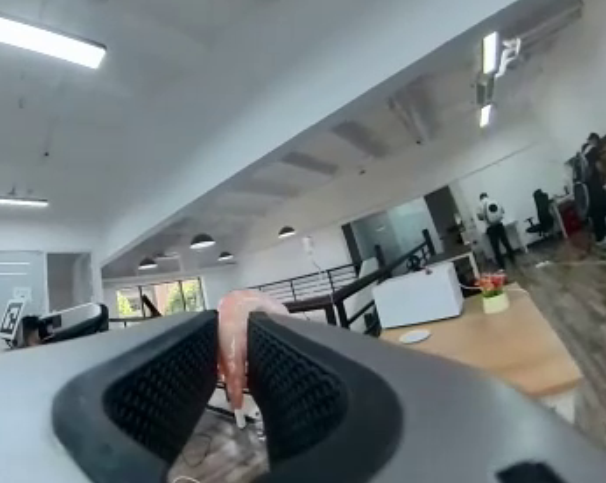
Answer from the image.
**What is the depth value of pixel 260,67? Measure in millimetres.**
2002 millimetres.

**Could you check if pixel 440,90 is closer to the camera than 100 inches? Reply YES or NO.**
NO.

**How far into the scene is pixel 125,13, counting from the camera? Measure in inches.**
56.8 inches.

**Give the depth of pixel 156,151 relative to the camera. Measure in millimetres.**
3049 millimetres.

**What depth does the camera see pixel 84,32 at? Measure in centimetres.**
141.1 centimetres.

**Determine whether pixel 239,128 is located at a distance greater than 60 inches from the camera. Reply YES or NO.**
YES.

